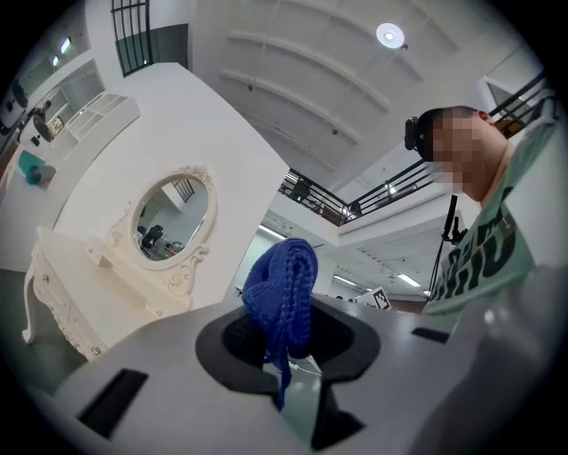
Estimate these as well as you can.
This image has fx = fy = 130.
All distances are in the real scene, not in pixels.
**Calculate the distance from the spot at pixel (226,209) to the spot at pixel (325,204).**
approximately 2.87 m

**Distance of the spot at pixel (262,132) relative to the spot at pixel (388,228)?**
approximately 5.47 m

**Compute the depth of the spot at pixel (224,156) in camera coordinates.**
approximately 0.95 m

**Please report the distance between the lens and the spot at pixel (389,255).**
approximately 2.98 m

**Is the spot at pixel (245,195) further back in the scene than the spot at pixel (262,132)?**
nope

**So how far away from us is the spot at pixel (325,204) in this picture?**
approximately 3.30 m

**How far away from the viewer does the spot at pixel (388,228) sit?**
approximately 2.00 m

